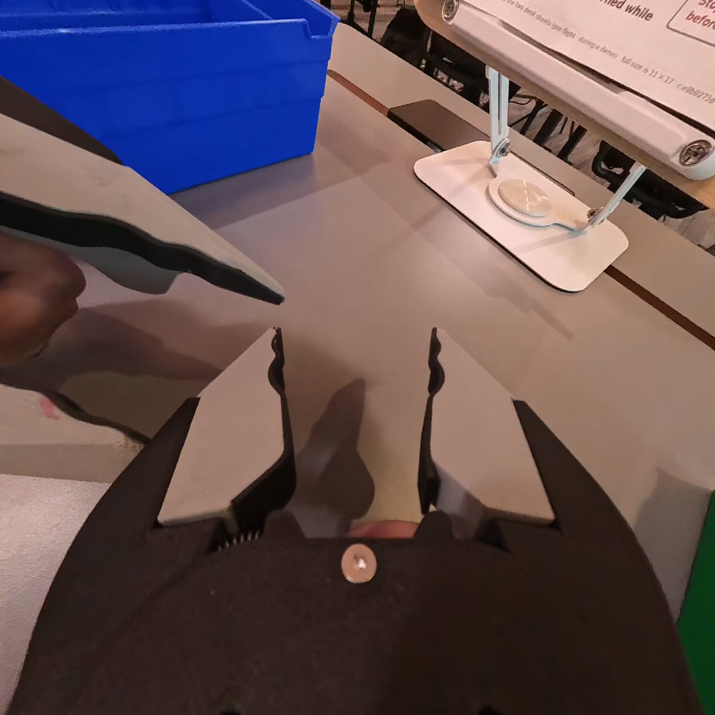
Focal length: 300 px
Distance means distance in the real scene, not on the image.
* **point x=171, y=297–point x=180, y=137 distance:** 123 mm.
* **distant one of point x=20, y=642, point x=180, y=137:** Point x=180, y=137.
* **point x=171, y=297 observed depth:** 205 mm.
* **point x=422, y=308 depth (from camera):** 242 mm.
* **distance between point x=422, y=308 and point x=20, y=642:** 269 mm.
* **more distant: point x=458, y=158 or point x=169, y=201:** Point x=458, y=158.
